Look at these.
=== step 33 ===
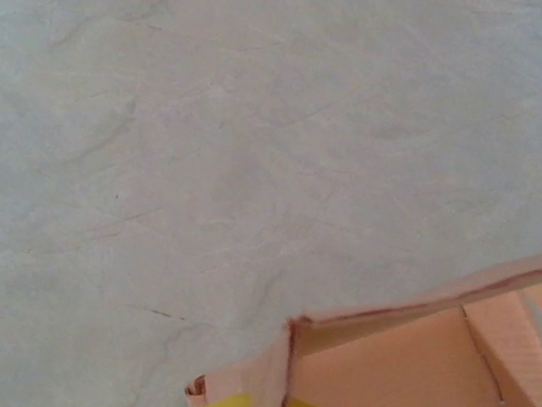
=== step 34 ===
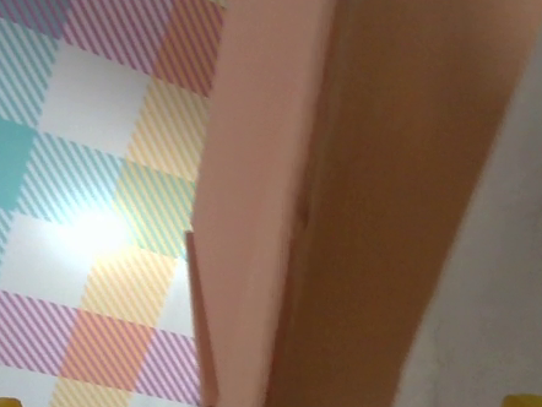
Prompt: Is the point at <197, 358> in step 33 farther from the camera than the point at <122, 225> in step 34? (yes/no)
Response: no

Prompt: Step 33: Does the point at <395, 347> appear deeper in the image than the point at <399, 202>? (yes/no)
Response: no

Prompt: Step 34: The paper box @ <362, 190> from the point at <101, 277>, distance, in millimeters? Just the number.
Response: 482

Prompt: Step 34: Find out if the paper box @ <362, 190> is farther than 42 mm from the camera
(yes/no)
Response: yes

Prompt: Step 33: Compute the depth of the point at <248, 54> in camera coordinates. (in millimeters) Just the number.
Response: 344

